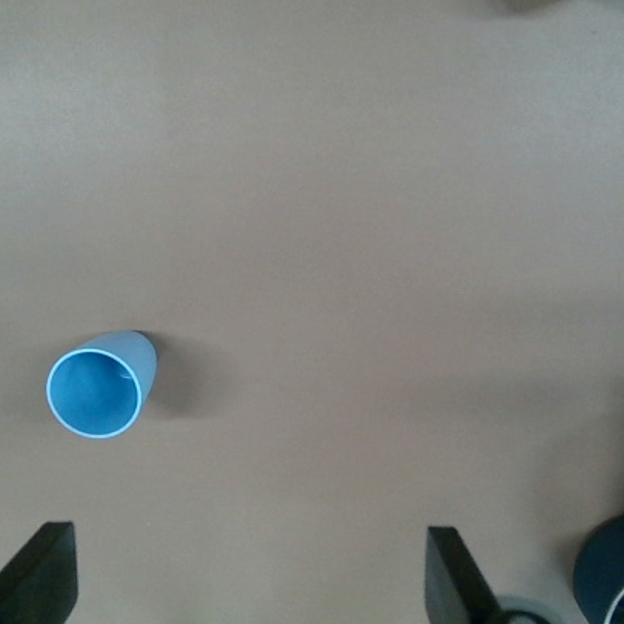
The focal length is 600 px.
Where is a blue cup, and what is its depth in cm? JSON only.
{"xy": [99, 386], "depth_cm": 55.4}
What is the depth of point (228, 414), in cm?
60.1
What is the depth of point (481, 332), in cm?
57.6
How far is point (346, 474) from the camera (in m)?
0.616
